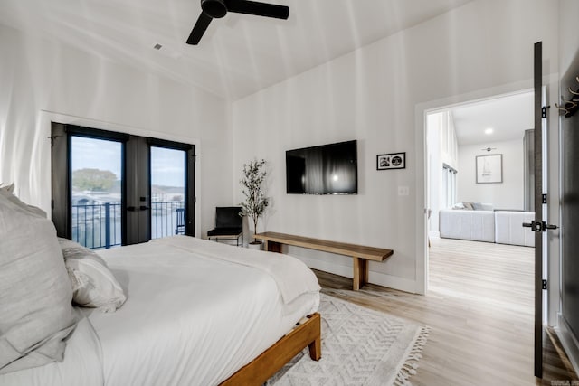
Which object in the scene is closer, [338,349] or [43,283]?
[43,283]

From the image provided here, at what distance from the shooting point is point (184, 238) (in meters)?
2.62

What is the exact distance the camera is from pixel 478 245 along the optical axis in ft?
17.4

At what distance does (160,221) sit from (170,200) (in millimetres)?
394

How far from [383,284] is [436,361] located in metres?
1.40

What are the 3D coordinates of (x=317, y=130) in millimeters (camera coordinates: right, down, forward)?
(439, -962, 3838)

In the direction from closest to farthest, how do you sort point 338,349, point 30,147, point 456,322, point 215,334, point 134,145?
point 215,334 → point 338,349 → point 456,322 → point 30,147 → point 134,145

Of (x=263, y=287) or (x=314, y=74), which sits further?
(x=314, y=74)

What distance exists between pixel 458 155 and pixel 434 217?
13.5 ft

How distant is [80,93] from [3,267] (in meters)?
3.49

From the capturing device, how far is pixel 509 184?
8.35 metres

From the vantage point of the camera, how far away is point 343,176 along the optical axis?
136 inches

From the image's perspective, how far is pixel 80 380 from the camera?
77cm

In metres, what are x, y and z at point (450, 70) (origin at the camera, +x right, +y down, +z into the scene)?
(1.74, -1.32, 2.69)

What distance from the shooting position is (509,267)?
3805mm

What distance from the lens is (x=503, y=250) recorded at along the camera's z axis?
15.7 feet

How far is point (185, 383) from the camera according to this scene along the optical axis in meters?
1.00

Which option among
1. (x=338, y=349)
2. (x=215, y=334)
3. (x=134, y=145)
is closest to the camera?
(x=215, y=334)

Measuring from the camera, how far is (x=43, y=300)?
853 mm

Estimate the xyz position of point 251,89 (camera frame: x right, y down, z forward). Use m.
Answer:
(-0.71, -1.92, 4.59)

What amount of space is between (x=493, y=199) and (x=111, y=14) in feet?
35.8

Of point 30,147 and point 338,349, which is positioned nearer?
point 338,349

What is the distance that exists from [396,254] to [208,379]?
2.58m
